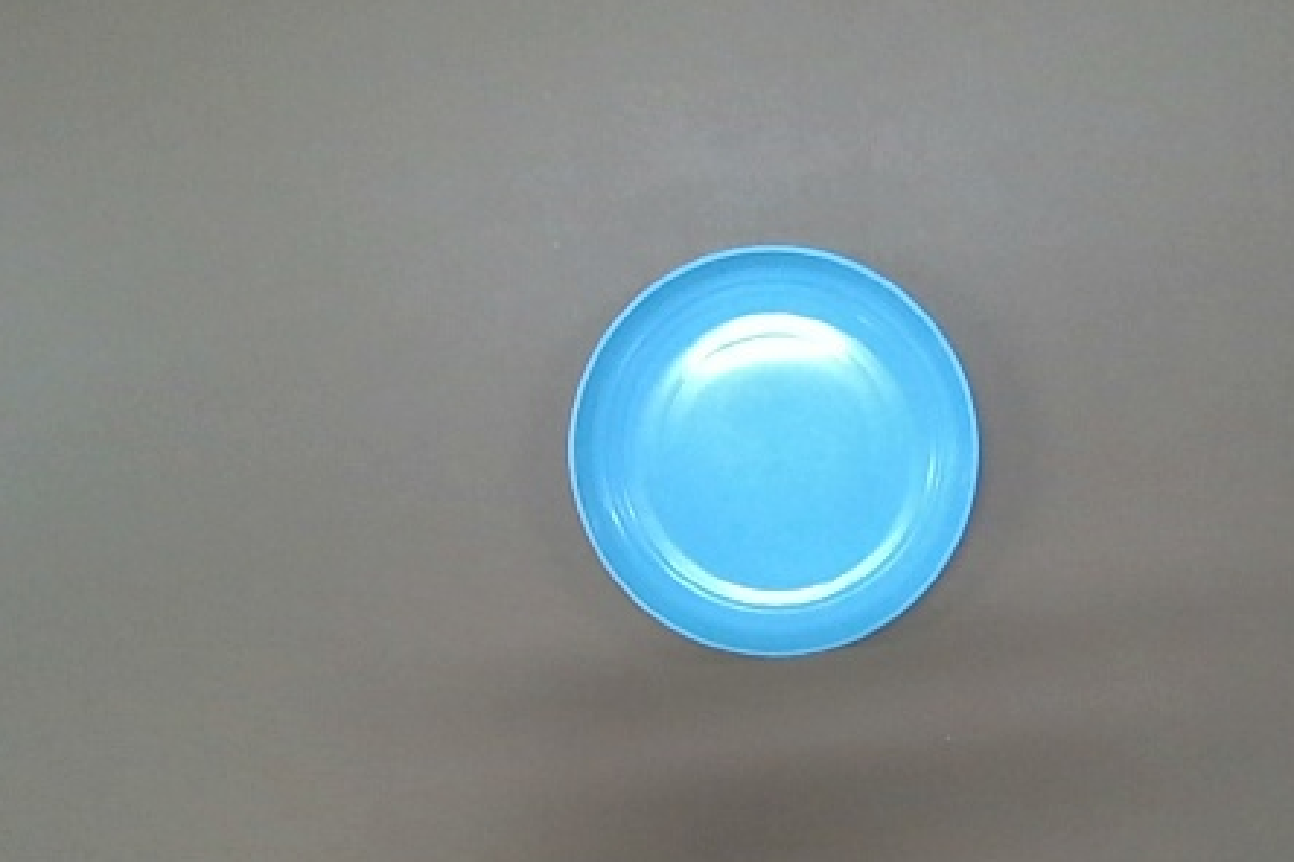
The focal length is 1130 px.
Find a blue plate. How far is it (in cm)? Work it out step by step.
Position in the image: (773, 426)
Opposite edges: (569, 449), (977, 449)
Size in the image = 977 - 569 = 408 px
Actual size ~ 19.7 cm
Distance = focal length * actual size / size in the image = 1130 * 19.7 / 408 = 54.6 cm
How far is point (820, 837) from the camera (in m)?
0.603
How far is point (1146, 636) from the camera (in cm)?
58.1
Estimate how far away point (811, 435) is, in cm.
56.2
